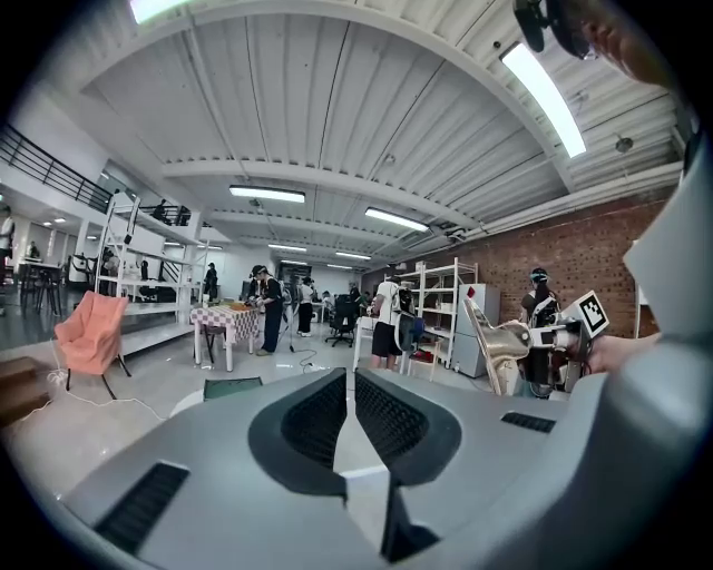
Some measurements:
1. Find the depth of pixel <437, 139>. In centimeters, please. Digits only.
137.4
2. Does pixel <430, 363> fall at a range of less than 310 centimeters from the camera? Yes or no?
Yes.
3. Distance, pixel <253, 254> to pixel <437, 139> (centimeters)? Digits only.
555.4
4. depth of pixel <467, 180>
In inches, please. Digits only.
75.0
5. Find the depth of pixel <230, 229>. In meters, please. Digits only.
4.312
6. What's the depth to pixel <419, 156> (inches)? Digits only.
66.1
